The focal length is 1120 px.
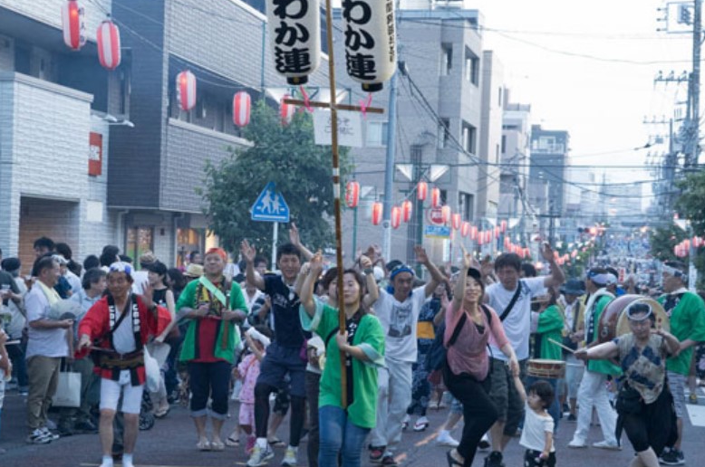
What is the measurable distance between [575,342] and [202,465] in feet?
22.2

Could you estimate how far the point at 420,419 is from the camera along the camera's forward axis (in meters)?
13.5

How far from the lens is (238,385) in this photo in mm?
12671

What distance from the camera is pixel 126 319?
9.53 meters

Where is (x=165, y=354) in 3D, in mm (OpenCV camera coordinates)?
(-2232, 1443, 13312)

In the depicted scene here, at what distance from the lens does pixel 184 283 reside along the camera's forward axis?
1494 cm

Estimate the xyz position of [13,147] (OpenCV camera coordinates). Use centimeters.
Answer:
(-587, -150, 1928)

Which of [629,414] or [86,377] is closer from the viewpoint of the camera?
[629,414]

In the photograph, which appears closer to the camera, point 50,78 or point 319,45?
point 319,45

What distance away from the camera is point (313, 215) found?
26241 mm

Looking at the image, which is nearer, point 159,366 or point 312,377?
point 312,377

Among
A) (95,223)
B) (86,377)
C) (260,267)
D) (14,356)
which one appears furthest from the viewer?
(95,223)

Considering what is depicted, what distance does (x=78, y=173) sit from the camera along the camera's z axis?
879 inches

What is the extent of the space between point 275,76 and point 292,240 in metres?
25.0

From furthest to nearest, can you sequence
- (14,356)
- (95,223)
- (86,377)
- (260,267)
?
(95,223)
(260,267)
(14,356)
(86,377)

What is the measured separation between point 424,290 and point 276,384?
166cm

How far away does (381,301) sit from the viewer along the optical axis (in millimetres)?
10381

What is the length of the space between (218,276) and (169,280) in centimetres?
346

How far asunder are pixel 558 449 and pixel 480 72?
4885 centimetres

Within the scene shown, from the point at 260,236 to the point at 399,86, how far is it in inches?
1085

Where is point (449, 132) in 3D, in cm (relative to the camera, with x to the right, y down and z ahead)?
(451, -468, 5213)

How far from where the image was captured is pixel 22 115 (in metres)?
19.5

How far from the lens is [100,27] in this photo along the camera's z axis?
19671 mm
